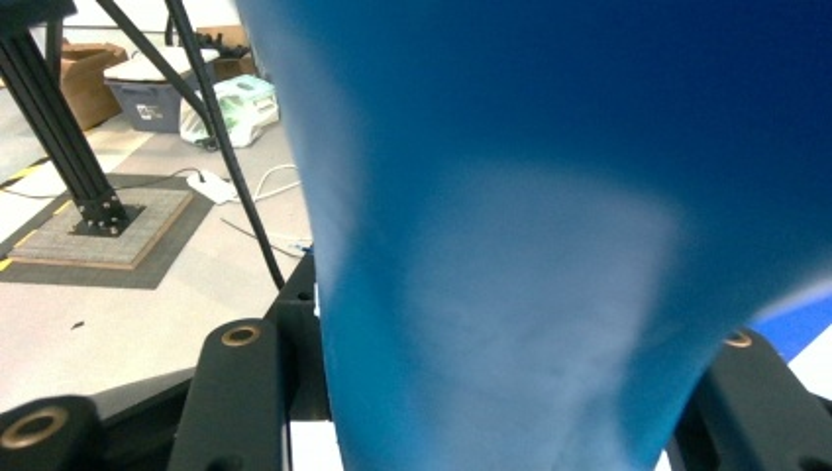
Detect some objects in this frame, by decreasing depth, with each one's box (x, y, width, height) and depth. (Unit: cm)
brown cardboard box: [196, 26, 61, 54]; 236.0 cm
gray plastic bin: [104, 47, 112, 86]; 202.9 cm
white plastic bag: [179, 75, 100, 72]; 197.1 cm
white power strip: [186, 171, 51, 33]; 167.9 cm
gray carpet mat: [8, 188, 184, 81]; 143.5 cm
gray carpet mat: [0, 175, 214, 115]; 134.7 cm

